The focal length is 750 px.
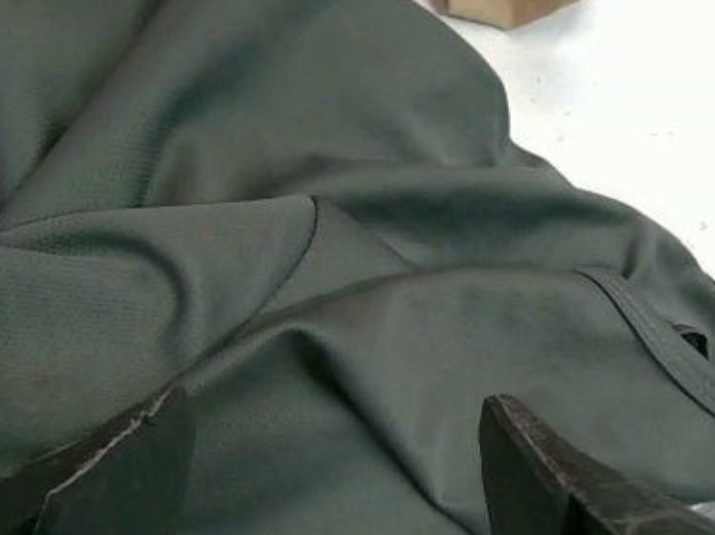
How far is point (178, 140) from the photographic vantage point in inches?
8.14

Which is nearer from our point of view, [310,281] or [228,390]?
[228,390]

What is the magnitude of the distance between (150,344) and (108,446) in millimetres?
69

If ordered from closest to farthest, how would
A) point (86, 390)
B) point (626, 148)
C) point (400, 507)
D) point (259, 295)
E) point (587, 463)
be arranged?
1. point (587, 463)
2. point (86, 390)
3. point (259, 295)
4. point (400, 507)
5. point (626, 148)

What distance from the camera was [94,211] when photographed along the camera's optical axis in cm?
18.3

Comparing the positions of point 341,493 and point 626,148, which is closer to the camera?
point 341,493

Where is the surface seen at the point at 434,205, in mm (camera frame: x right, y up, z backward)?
(25, 20, -245)

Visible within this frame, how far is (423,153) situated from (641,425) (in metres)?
0.12

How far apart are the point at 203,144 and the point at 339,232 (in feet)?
0.15

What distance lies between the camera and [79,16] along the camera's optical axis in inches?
8.04

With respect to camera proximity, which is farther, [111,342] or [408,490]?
[408,490]

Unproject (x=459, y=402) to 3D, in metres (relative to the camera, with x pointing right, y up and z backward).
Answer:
(0.030, -0.039, -0.217)

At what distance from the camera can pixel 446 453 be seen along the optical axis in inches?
8.54

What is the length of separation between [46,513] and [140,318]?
93 millimetres

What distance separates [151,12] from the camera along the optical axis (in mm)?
217

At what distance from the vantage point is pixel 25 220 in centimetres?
17.4

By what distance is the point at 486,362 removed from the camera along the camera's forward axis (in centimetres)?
22.2

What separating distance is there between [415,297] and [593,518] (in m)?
0.13

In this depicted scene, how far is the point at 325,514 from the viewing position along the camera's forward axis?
19.9 cm

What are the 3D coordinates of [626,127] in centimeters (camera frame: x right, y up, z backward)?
(12.5, 6.5, -35.3)

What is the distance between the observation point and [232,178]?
8.55 inches

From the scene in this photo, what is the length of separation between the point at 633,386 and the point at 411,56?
133 mm

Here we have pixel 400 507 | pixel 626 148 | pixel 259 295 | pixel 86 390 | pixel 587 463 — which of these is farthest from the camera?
pixel 626 148
